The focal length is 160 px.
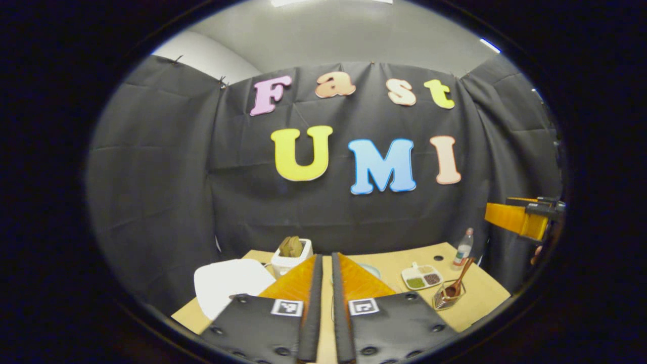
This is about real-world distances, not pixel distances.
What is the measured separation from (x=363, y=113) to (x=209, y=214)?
123.4 centimetres

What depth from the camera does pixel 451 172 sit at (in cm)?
70.1

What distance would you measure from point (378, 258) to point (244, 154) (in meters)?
1.07

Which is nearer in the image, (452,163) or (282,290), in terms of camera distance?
(282,290)

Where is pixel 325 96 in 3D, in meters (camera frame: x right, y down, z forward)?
(0.010, -0.624, 0.877)

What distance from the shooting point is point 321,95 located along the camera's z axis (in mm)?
883

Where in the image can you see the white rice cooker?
[230,283]

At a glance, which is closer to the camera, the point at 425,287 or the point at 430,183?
the point at 425,287

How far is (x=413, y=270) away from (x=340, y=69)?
1.40 meters

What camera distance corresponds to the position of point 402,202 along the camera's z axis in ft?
2.68

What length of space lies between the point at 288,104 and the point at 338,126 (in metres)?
0.38

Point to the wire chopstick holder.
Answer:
(445, 301)

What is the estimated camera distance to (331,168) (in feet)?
2.90

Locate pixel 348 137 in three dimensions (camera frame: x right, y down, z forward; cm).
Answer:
(13.6, -29.3, 86.4)

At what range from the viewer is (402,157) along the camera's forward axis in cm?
80.8

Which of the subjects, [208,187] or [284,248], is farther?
[208,187]

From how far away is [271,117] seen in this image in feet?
3.04

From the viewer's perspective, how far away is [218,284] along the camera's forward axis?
0.35 meters

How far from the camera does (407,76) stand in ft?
2.44
